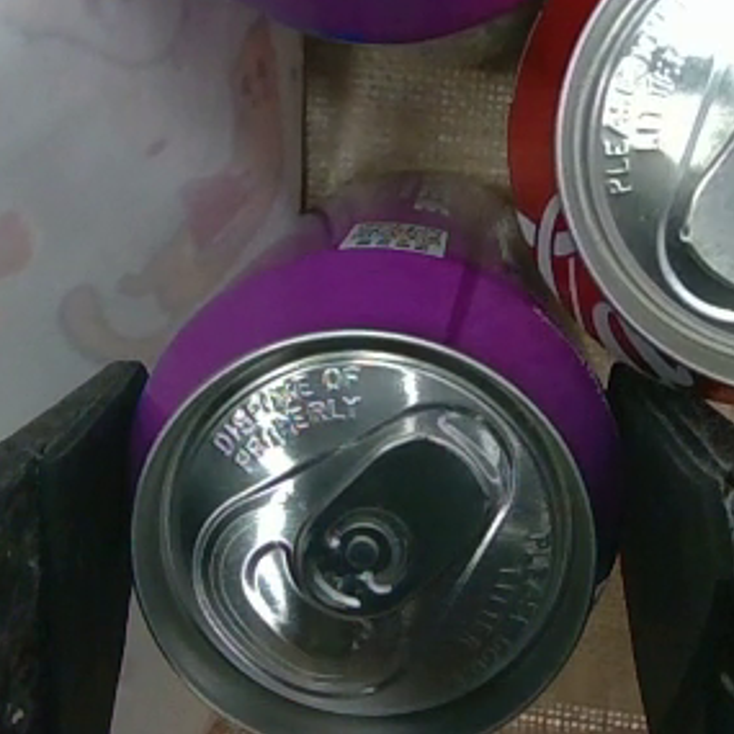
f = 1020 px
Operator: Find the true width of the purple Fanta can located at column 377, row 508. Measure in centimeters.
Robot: 5.8
